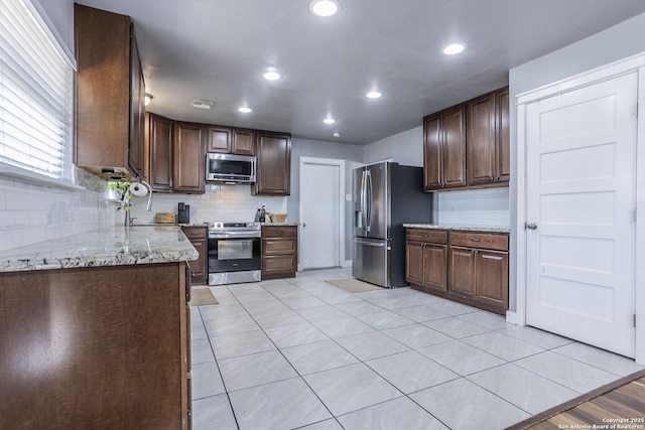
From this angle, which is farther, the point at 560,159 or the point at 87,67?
the point at 560,159

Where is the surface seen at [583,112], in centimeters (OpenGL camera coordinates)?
(203, 80, -260)

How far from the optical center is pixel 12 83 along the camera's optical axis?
1387mm

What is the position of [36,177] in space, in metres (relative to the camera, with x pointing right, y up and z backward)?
(-1.25, 0.16, -1.46)

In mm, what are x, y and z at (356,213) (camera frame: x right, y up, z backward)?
(515, 15, -5098)

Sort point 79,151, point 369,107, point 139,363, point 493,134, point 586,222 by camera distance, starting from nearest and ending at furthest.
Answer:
point 139,363, point 79,151, point 586,222, point 493,134, point 369,107

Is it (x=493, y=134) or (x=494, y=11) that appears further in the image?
(x=493, y=134)

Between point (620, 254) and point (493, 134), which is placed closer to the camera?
point (620, 254)

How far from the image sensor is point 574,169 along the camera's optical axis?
8.67 feet

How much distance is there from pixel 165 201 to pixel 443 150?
13.2 feet

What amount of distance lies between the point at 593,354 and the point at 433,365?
121 centimetres

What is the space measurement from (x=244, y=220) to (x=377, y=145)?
9.07 ft

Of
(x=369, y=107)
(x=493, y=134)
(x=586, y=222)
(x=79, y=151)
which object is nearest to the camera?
(x=79, y=151)

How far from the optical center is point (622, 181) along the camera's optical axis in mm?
2369

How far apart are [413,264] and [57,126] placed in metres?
3.89

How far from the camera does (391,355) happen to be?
7.72 ft

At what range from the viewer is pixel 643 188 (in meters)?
2.26

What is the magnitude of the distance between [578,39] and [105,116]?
3485 millimetres

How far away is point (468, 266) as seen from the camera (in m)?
3.63

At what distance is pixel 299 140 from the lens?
598cm

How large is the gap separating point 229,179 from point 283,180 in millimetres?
886

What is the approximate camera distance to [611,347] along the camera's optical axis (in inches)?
95.0

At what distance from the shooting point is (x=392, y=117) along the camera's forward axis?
4.67 metres
